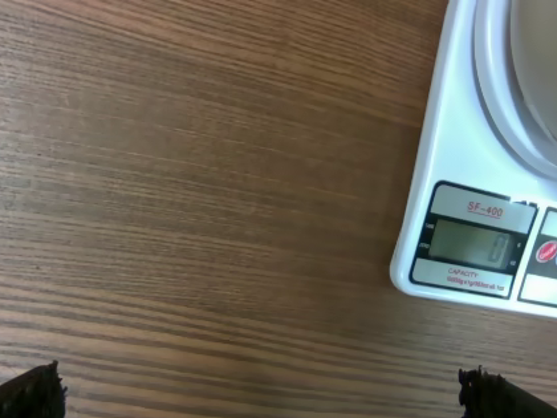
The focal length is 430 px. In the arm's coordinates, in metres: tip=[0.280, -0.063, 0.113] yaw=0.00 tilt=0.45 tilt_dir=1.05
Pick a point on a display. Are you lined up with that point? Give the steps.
Display: at (476, 246)
Where the gripper would land: (212, 290)
Offset right in the image ≈ 0.139 m
Offset up in the image ≈ 0.022 m
Image right, in the arm's axes = (cos(yaw), sin(yaw)) = (cos(0.00), sin(0.00)) = (1.000, 0.000)
Image up, in the arm's axes = (-sin(yaw), cos(yaw)) = (0.000, 1.000)
Move = offset right × image right + offset up × image up = 0.139 × (1.000, 0.000) + 0.022 × (0.000, 1.000) = (0.139, 0.022) m
New position = tip + move = (0.280, -0.063) + (0.139, 0.022) = (0.419, -0.041) m
Length of the move = √(0.139² + 0.022²) = 0.141 m
Lined up (within 0.02 m)? 0.141 ≥ 0.02, so no
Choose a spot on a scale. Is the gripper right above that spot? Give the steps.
Scale: at (524, 223)
Where the gripper would land: (212, 290)
Offset right in the image ≈ 0.168 m
Offset up in the image ≈ 0.035 m
Image right, in the arm's axes = (cos(yaw), sin(yaw)) = (cos(0.00), sin(0.00)) = (1.000, 0.000)
Image up, in the arm's axes = (-sin(yaw), cos(yaw)) = (0.000, 1.000)
Move = offset right × image right + offset up × image up = 0.168 × (1.000, 0.000) + 0.035 × (0.000, 1.000) = (0.168, 0.035) m
New position = tip + move = (0.280, -0.063) + (0.168, 0.035) = (0.448, -0.028) m
Length of the move = √(0.168² + 0.035²) = 0.172 m
Lined up (within 0.02 m)? 0.172 ≥ 0.02, so no
